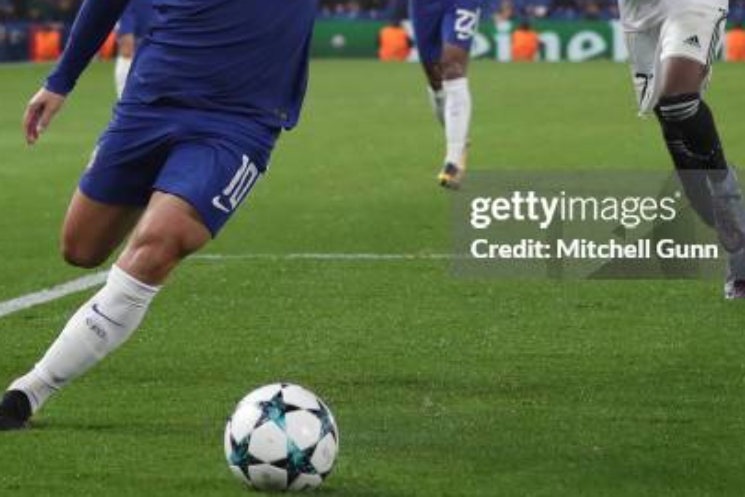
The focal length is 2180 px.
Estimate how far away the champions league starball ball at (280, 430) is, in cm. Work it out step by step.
Edges: (222, 438), (339, 438)
Actual span ≈ 31.2 cm
Span in the image = 339 - 222 = 117 px
Depth = focal length · actual span / span in the image = 2180 · 31.2 / 117 = 581.3 cm
